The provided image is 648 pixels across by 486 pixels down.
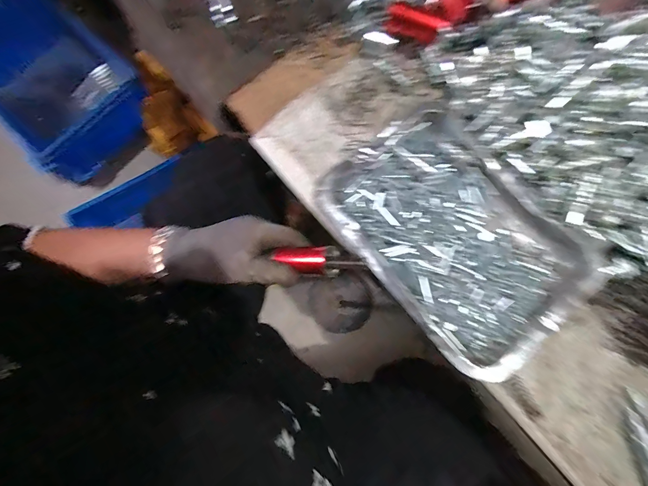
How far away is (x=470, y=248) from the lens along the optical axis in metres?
0.326

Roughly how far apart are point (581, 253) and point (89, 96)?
3.526 ft

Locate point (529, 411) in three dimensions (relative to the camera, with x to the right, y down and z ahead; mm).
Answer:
(200, 165, 304)

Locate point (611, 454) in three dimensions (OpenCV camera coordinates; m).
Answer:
(0.270, 0.199, 0.293)

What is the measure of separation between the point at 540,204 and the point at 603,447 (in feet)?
0.781

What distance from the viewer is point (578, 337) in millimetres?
324

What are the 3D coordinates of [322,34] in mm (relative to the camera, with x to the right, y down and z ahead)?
(-1, -257, 384)

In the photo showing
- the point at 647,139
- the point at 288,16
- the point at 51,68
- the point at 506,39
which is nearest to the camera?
the point at 647,139

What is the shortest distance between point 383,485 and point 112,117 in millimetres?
942

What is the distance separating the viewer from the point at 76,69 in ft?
3.088

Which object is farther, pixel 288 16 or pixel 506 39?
pixel 288 16

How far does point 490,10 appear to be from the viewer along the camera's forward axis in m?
0.351

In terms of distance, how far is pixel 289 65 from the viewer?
0.388 metres

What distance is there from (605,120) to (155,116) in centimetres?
89.1

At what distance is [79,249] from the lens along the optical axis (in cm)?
31.6

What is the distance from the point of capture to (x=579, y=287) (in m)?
0.306

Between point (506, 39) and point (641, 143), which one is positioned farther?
point (506, 39)

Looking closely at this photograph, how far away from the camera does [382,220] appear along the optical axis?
325 mm

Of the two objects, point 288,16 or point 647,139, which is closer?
point 647,139

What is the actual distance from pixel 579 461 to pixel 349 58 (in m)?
0.490

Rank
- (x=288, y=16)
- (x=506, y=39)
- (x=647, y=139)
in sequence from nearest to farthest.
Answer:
(x=647, y=139) → (x=506, y=39) → (x=288, y=16)

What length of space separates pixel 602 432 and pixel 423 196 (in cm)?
28.3

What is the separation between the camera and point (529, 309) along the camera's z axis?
31.0 cm
